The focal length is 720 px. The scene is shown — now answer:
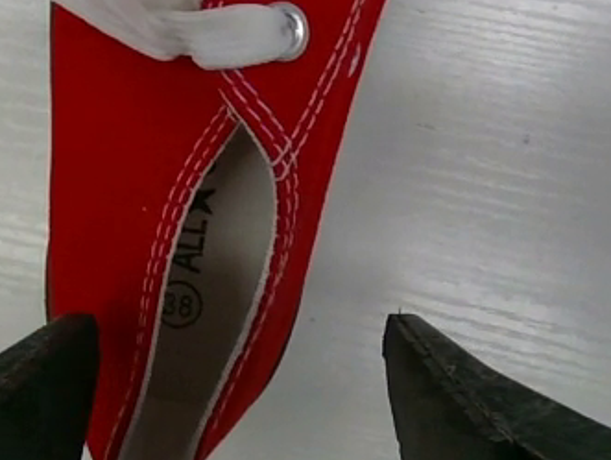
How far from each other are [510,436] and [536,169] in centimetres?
13.1

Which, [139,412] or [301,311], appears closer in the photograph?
[139,412]

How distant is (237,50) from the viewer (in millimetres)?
136

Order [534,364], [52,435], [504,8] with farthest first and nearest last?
[534,364]
[504,8]
[52,435]

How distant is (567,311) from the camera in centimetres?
21.0

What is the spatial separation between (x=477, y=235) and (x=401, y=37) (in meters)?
0.06

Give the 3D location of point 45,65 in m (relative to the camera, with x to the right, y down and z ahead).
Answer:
(-0.070, -0.044, 0.192)

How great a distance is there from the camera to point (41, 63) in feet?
0.63

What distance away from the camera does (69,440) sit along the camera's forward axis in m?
0.13

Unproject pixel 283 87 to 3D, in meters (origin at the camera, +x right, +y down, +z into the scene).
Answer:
(-0.004, -0.028, 0.142)

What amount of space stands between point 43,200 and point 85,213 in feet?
0.17

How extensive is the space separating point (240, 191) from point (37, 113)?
6.4 centimetres

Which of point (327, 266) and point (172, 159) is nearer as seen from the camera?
point (172, 159)

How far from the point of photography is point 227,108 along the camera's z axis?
142 millimetres

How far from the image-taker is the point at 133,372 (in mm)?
150

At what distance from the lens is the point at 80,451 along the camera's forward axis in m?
0.14

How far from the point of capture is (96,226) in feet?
0.50
